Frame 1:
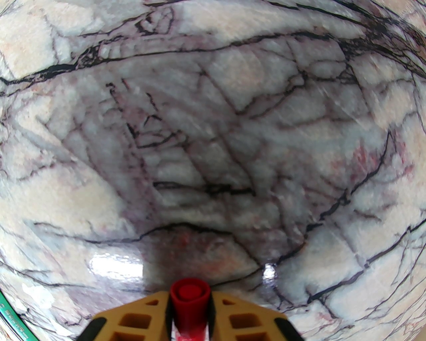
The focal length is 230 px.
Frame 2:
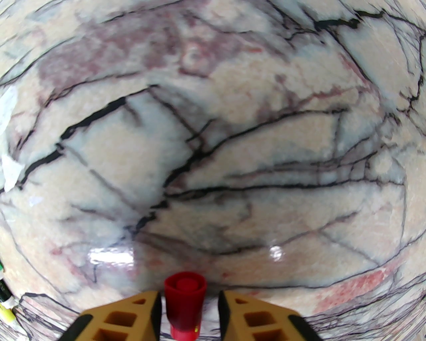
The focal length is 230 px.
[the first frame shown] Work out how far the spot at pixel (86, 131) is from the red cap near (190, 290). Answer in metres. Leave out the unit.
0.079

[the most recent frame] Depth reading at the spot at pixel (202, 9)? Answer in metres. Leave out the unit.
0.075

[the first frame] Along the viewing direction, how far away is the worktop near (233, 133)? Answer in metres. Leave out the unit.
0.079

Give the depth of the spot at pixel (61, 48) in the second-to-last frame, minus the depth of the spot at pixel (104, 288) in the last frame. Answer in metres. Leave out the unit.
-0.022

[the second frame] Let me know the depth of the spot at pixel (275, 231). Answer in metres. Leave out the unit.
0.089

